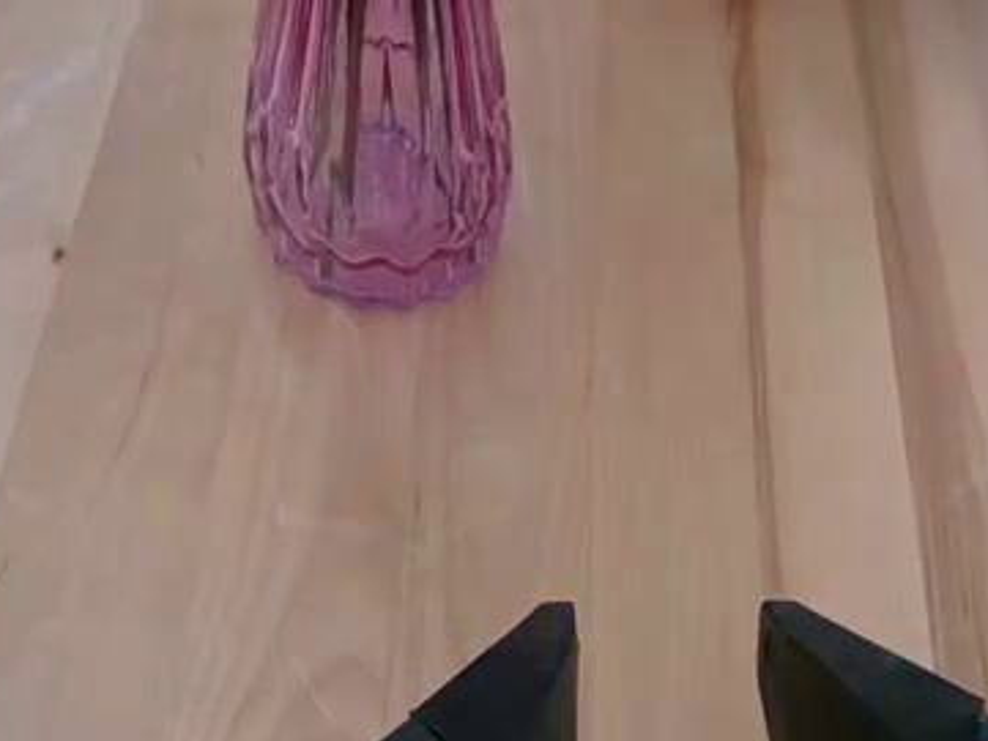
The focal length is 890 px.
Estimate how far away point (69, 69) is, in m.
0.256
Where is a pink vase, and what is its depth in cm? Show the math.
Pixel: (379, 118)
Edges: (247, 153), (510, 153)
Size in the image = 510 - 247 = 263 px
Real size: about 6.4 cm
Depth = focal length * real size / size in the image = 890 * 6.4 / 263 = 21.7 cm
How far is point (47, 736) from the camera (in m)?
0.191
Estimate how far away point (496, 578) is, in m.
0.225
